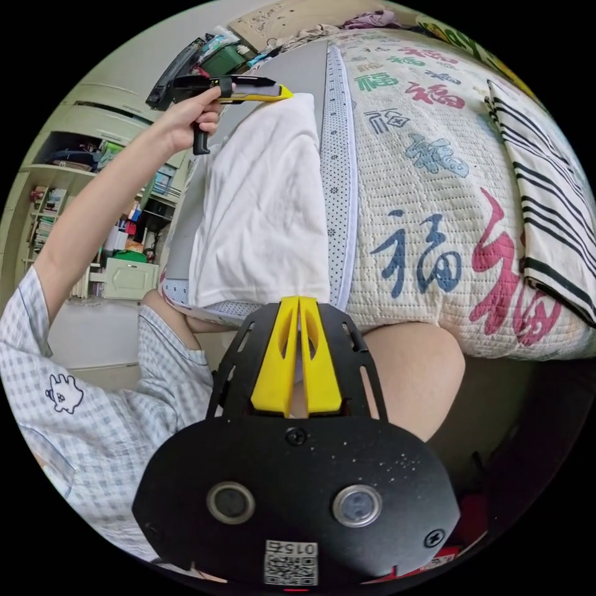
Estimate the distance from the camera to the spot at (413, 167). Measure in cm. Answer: 16.3 cm
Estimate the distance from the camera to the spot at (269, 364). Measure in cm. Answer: 7.4 cm
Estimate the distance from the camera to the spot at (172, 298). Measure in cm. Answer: 42.8 cm
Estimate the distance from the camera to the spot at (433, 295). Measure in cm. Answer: 16.1 cm
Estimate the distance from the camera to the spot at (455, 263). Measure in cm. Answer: 14.6 cm
